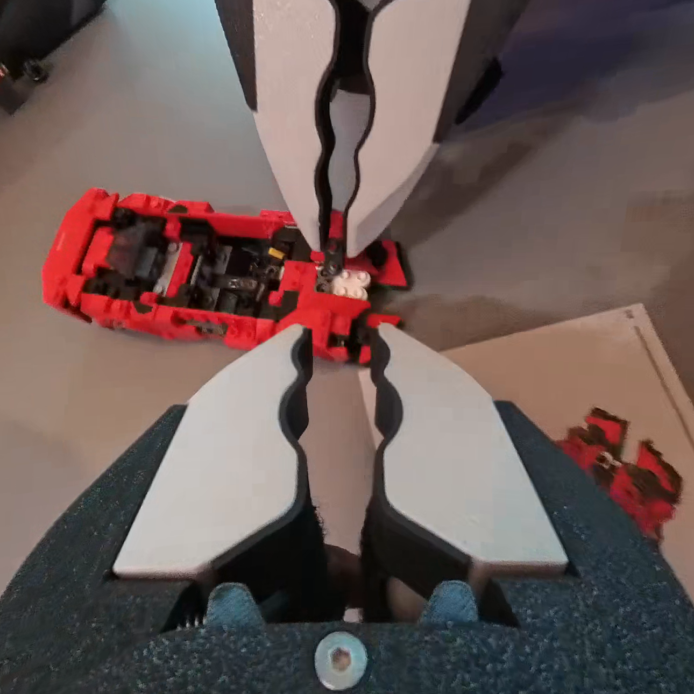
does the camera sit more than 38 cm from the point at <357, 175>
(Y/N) N
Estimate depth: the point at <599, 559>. about 6.3 cm
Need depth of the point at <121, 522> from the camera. about 6.9 cm
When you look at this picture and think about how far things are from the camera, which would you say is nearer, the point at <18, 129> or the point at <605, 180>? the point at <605, 180>
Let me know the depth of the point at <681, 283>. about 19.1 cm
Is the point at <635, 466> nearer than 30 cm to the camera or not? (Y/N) Y
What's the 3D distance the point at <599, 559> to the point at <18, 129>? about 38.8 cm
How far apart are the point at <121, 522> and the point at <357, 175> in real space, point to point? about 13.1 cm
